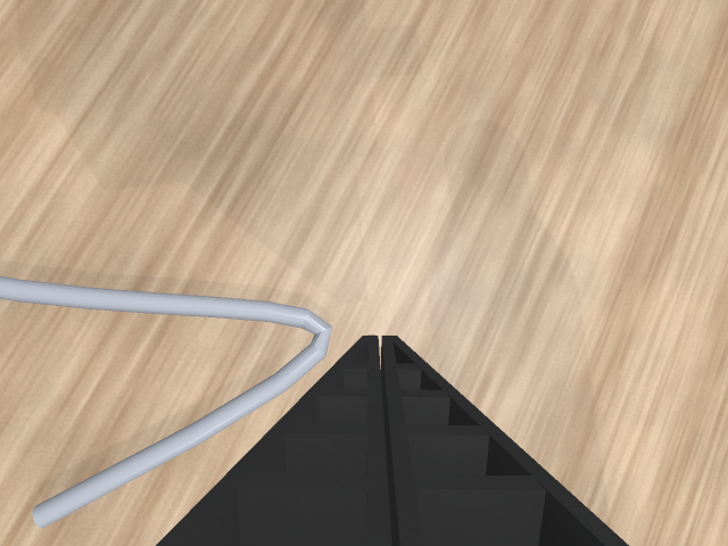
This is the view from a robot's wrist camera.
the surface at (490, 289) vs the surface at (106, 253) nearer camera:
the surface at (106, 253)
excess range of the surface at (562, 192) relative to the surface at (76, 327):
4 cm
direct distance the surface at (562, 192)–the surface at (173, 163):
15 cm
